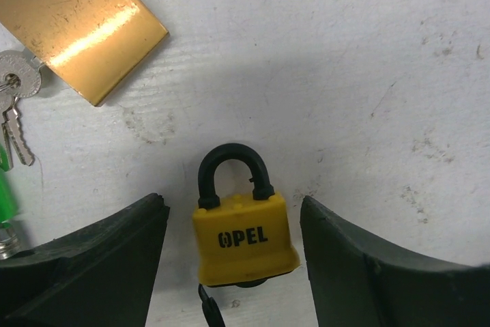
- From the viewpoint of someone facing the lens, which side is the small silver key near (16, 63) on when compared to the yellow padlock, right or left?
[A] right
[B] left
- [A]
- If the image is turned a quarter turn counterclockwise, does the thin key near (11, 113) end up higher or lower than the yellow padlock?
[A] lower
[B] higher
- [A]
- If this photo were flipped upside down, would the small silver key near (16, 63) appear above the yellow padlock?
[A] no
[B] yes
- [A]
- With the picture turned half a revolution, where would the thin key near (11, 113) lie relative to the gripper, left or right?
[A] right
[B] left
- [A]
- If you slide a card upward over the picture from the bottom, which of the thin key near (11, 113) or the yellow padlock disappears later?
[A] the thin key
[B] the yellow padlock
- [A]
